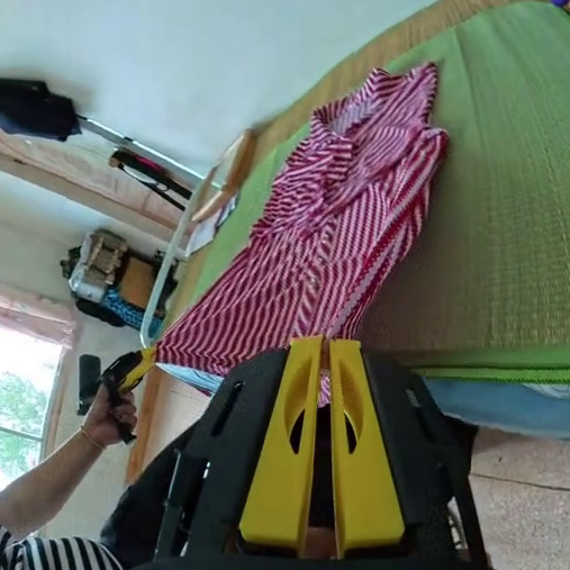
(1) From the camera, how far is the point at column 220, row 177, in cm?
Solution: 143.5 centimeters
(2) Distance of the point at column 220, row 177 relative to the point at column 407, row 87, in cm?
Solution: 101.1 centimeters
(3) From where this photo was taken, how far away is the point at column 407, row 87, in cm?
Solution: 58.7 centimeters
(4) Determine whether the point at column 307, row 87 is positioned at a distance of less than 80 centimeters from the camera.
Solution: no
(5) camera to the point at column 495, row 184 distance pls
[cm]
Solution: 33.5 centimeters
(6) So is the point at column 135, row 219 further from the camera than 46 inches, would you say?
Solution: yes
